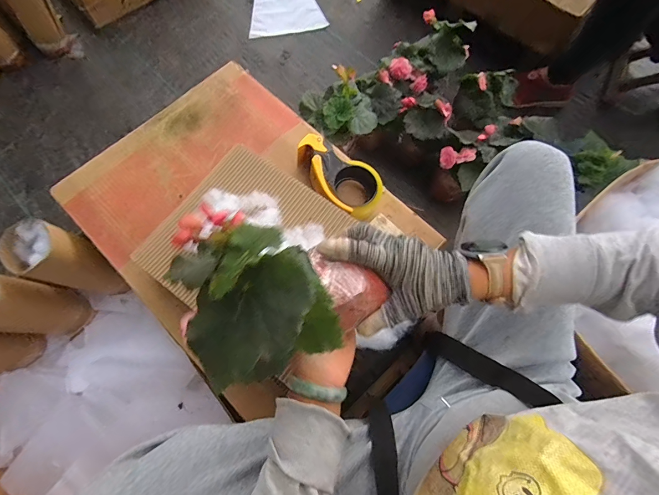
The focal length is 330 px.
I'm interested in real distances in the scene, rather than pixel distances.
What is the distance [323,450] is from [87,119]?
3.592 feet

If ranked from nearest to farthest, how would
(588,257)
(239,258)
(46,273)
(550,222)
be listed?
1. (239,258)
2. (588,257)
3. (550,222)
4. (46,273)

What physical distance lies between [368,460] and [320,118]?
619 mm

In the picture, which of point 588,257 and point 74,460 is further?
point 74,460

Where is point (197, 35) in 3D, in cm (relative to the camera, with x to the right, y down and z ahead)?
(-41.1, -66.0, 101.9)

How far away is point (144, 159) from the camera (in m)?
0.631

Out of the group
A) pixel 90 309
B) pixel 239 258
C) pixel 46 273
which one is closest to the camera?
pixel 239 258

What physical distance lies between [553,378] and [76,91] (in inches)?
51.86

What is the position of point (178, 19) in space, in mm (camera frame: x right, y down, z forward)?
(-481, -725, 1039)

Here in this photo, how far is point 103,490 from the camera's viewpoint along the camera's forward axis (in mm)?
285

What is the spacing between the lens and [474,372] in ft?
1.414

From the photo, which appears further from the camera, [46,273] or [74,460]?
[74,460]

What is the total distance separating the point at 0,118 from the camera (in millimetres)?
920

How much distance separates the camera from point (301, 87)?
95.6 cm

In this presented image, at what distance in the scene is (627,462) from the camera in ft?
0.623

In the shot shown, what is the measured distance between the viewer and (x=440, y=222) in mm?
859

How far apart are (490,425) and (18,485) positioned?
91.4 cm

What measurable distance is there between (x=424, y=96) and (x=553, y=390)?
65.5 centimetres

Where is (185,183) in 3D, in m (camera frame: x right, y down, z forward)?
(-0.271, -0.121, 0.620)

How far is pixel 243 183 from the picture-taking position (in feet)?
1.717

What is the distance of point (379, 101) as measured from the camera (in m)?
0.764

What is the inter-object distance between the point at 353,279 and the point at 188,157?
0.484 metres

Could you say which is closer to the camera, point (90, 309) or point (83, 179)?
point (83, 179)
